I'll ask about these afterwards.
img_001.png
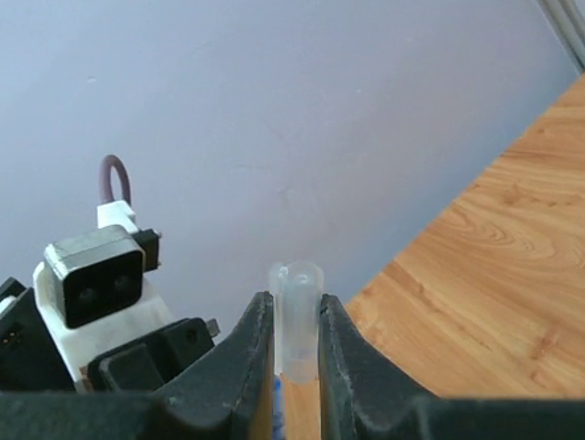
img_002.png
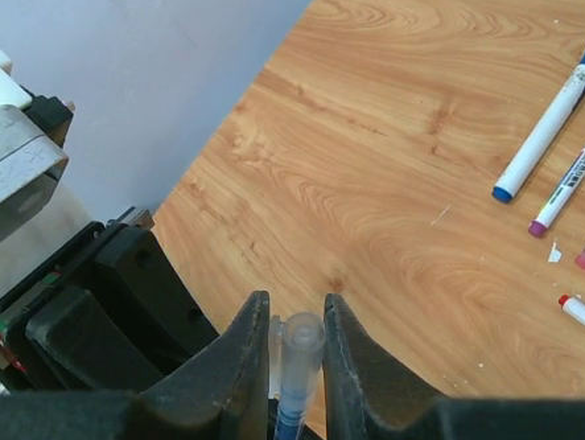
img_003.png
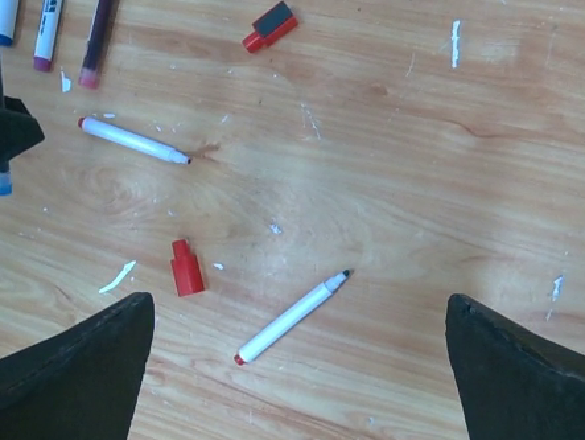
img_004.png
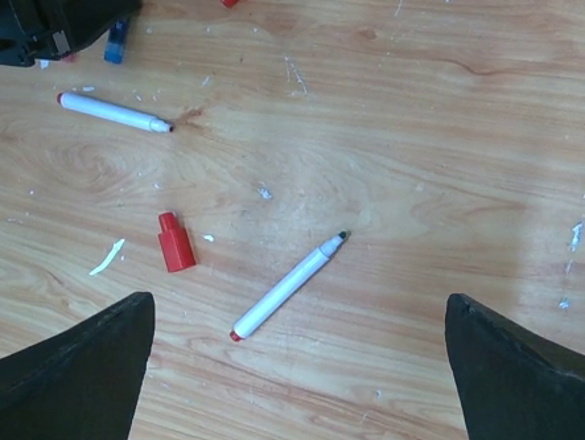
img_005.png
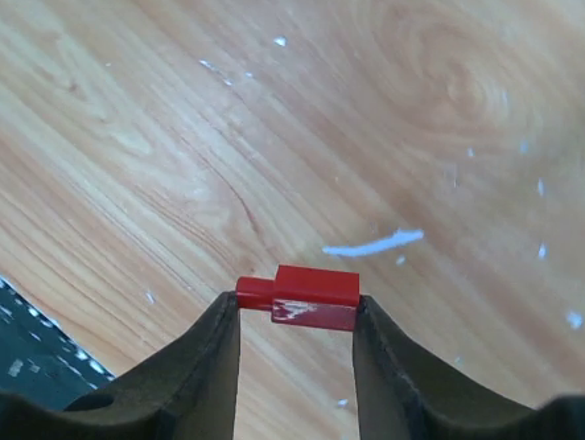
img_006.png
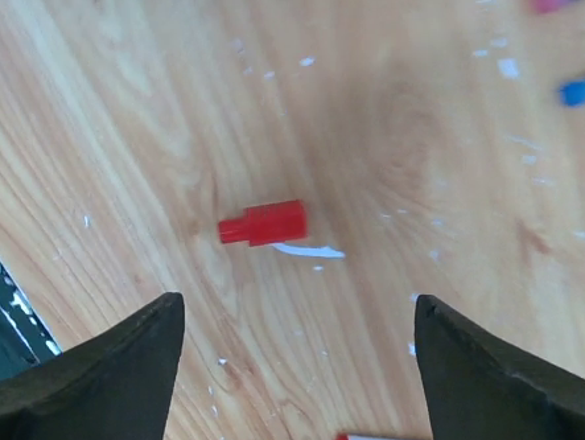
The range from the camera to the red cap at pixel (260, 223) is 19.8cm.
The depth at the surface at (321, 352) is 22.7cm.
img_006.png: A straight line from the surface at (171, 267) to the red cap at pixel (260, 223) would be 4.2cm long.
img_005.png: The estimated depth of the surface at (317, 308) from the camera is 14.2cm.
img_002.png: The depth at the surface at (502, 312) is 33.3cm.
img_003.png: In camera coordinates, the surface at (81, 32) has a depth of 35.1cm.
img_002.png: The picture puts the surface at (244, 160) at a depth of 62.1cm.
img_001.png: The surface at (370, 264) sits 83.8cm from the camera.
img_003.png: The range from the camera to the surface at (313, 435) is 29.6cm.
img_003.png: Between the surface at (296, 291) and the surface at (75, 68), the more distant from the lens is the surface at (75, 68).
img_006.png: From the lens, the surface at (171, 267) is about 20.8cm away.
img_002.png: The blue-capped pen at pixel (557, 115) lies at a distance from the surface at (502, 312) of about 14.6cm.
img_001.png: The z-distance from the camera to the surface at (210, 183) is 75.5cm.
